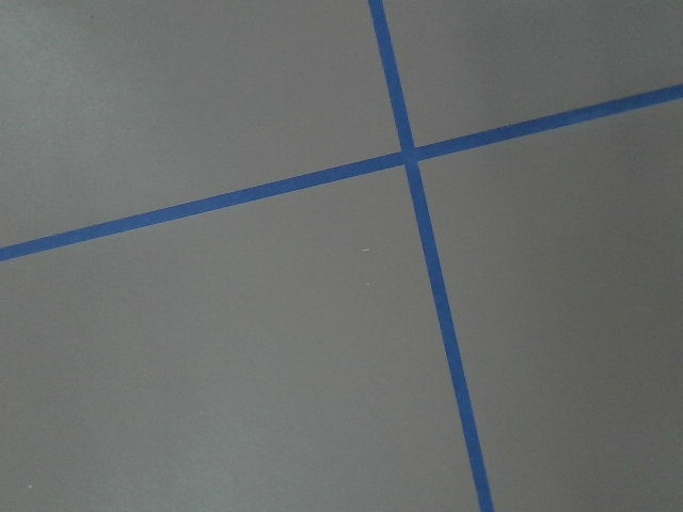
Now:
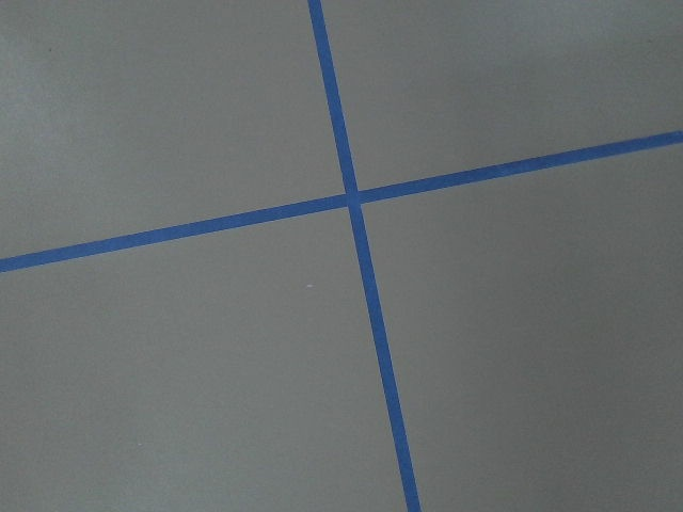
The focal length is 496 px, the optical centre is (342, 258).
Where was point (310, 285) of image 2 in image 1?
[366, 249]
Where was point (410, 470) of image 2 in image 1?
[476, 438]
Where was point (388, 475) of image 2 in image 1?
[454, 442]
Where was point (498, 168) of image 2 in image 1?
[568, 115]
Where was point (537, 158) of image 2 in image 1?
[611, 102]
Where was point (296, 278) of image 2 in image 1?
[351, 243]
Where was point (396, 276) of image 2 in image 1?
[457, 237]
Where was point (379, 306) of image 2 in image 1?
[440, 269]
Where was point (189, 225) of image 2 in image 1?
[240, 191]
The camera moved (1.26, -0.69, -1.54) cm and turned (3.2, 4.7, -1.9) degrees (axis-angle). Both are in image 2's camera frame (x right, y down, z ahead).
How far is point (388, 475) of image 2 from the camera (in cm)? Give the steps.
Match in image 1: (454, 442)
Lens distortion: small
With the camera's turn undone = (454, 442) rotated by (-3.2, -4.7, 1.9) degrees = (407, 474)
Shift in x = 407 - 388 = 19 px
Pixels from centre = 407 - 342 = 65 px
Depth = (focal length * move right - pixels from centre * move ahead) / shift = (496 * 1.26 - 65 * (-1.54)) / 19 = (624.96 - (-100.1)) / 19 = 725.06 / 19 = 38.2 cm
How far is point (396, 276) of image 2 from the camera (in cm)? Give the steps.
Match in image 1: (457, 237)
Lens distortion: small
With the camera's turn undone = (457, 237) rotated by (-3.2, -4.7, 1.9) degrees = (415, 268)
Shift in x = 415 - 396 = 19 px
Pixels from centre = 415 - 342 = 73 px
Depth = (focal length * move right - pixels from centre * move ahead) / shift = (496 * 1.26 - 73 * (-1.54)) / 19 = (624.96 - (-112.42)) / 19 = 737.38 / 19 = 38.8 cm
